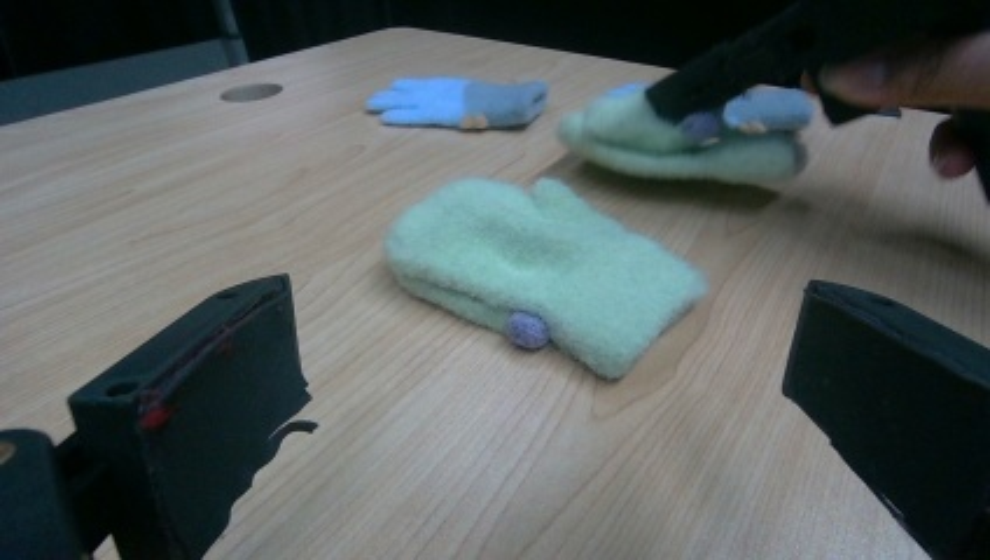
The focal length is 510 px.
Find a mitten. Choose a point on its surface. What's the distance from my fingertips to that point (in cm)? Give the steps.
Where the fingertips would meet: at (538, 314), depth: about 11.4 cm
Mitten: at (542, 274), depth: about 18.4 cm
Ahead = object depth - fingertip depth = 18.4 - 11.4 = 7.0 cm
Right of the fingertips: about 0.8 cm
Down from the fingertips: about -1.0 cm
Distance = sqrt(ahead^2 + right^2 + down^2) = sqrt(7.0^2 + 0.8^2 + (-1.0)^2) = 7.1 cm
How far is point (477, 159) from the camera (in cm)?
30.5
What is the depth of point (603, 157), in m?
0.265
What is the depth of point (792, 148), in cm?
23.9
